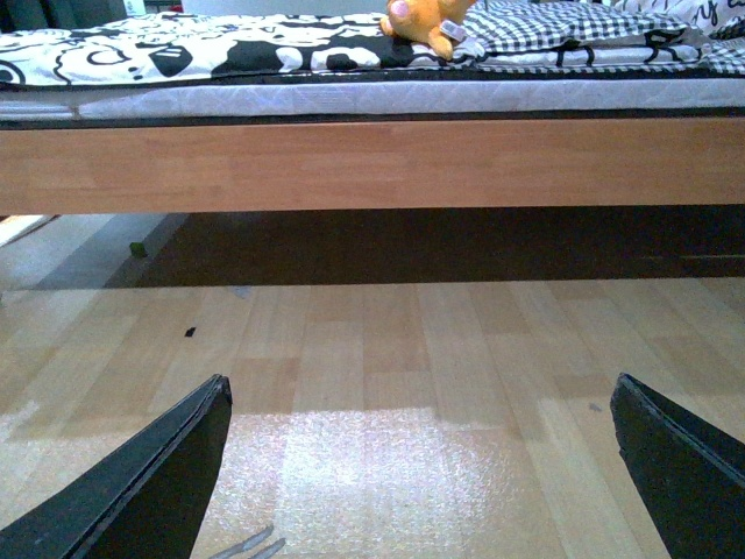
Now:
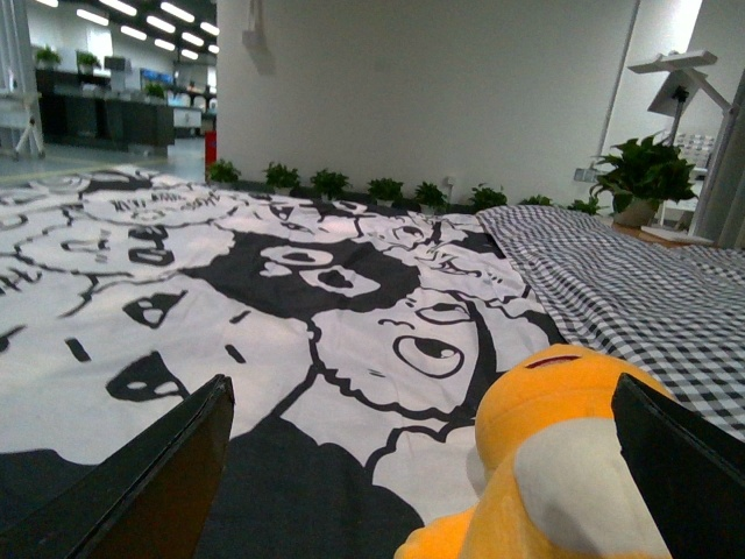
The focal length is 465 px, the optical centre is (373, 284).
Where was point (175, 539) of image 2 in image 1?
on the gripper
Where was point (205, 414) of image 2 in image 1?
on the gripper
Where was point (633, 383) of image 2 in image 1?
on the gripper
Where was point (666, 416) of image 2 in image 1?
on the gripper
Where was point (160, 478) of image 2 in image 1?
on the gripper
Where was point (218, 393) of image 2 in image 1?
on the gripper
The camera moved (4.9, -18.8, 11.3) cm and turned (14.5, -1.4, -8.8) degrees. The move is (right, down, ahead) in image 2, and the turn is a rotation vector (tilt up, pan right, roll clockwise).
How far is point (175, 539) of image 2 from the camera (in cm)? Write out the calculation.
In image 1: it moves with the camera, so can't triangulate
Depth by eye ≈ 7.7 cm
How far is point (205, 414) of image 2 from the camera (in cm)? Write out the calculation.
In image 1: it moves with the camera, so can't triangulate
Depth by eye ≈ 8.8 cm
